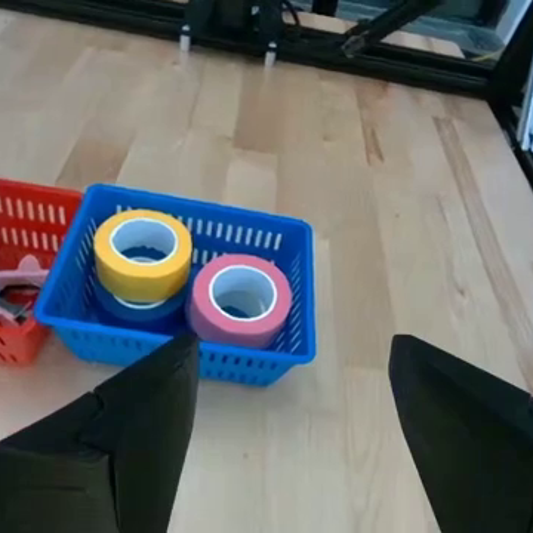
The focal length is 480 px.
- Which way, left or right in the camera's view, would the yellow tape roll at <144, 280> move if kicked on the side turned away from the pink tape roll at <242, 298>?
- right
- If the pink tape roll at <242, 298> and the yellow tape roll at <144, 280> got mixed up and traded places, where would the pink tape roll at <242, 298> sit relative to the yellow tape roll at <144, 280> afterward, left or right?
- left
